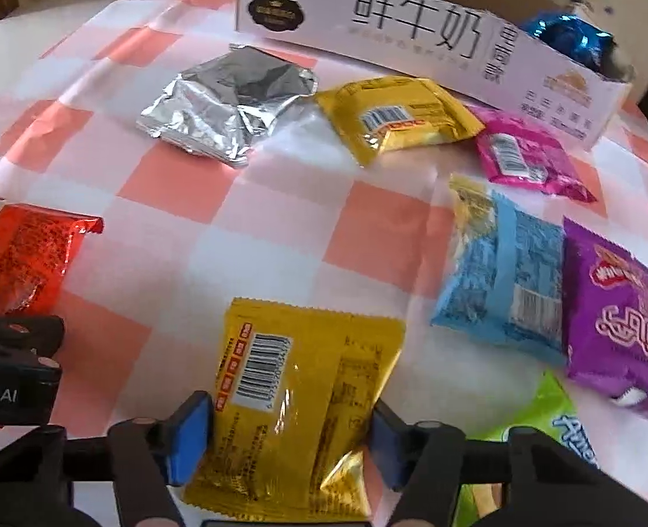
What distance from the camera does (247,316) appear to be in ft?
0.485

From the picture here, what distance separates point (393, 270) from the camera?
0.194 meters

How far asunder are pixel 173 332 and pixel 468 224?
0.446 feet

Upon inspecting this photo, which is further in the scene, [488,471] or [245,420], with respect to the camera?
[245,420]

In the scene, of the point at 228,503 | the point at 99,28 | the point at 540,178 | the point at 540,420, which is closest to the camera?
the point at 228,503

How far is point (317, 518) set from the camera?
109mm

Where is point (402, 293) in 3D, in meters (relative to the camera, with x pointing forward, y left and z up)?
(0.188, -0.034, -0.013)

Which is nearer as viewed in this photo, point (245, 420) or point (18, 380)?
point (18, 380)

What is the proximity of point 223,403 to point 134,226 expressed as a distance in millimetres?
105

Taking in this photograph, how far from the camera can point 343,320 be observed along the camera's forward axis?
0.141 meters

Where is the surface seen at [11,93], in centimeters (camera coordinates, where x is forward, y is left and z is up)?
(24.2, 22.6, 13.3)

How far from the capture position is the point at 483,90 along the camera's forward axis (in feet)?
0.877

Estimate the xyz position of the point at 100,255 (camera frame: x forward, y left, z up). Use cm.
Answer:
(18.1, 10.2, 0.5)

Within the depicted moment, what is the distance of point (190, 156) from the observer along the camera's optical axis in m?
0.218

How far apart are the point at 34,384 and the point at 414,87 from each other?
0.816 ft

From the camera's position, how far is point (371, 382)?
12.7cm

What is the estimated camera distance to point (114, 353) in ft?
0.521

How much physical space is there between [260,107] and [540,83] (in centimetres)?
18.5

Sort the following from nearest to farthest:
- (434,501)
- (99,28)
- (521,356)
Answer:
(434,501) < (521,356) < (99,28)

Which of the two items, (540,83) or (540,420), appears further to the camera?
(540,83)

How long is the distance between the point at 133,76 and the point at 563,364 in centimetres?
30.4

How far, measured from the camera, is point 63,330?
0.155m

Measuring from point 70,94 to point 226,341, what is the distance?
0.723ft
